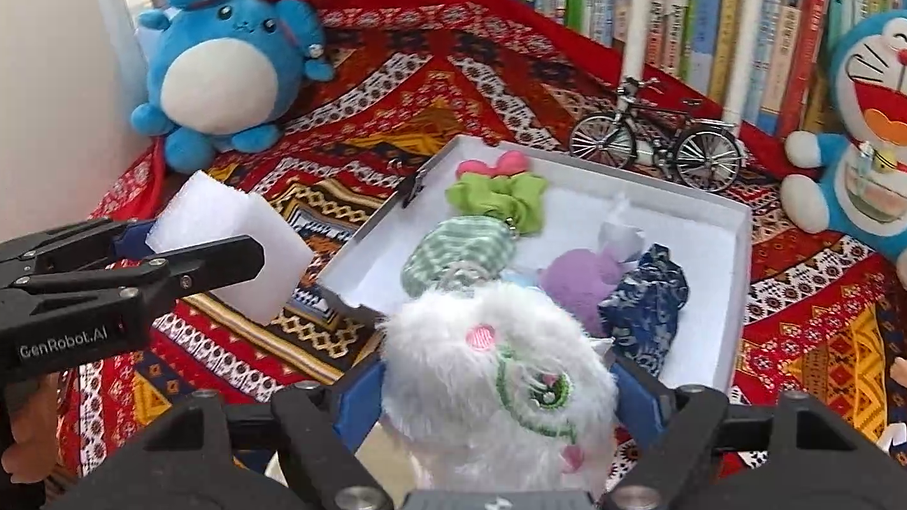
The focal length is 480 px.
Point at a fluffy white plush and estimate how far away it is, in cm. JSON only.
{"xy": [499, 395], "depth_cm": 11.4}
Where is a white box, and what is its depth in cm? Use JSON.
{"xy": [704, 232], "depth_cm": 40.2}
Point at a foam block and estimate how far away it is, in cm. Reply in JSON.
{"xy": [206, 212], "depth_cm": 18.6}
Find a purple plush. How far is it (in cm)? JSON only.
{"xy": [581, 277], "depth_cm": 32.7}
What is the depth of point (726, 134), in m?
0.411
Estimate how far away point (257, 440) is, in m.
0.080
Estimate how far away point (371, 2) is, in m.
0.464
